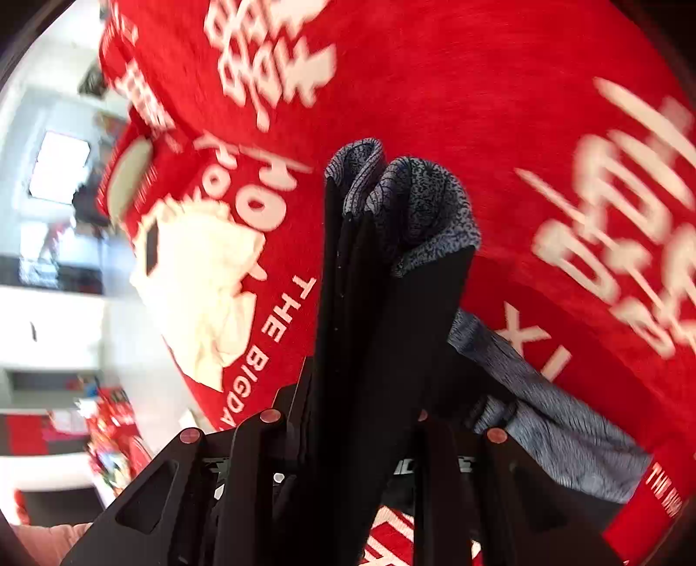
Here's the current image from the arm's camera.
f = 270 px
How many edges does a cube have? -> Twelve edges
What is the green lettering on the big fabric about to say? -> The lettering is whitish, not green
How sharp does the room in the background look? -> The background room looks soft and blurry, with a bright, washed-out patch in it.
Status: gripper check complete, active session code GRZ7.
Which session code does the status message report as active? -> The active session code is GRZ7.
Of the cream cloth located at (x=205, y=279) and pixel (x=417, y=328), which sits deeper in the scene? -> The cream cloth located at (x=205, y=279).
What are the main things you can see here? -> Black gripper jaws, dark fabric with grey-blue patterned parts, red printed fabric, cream cloth
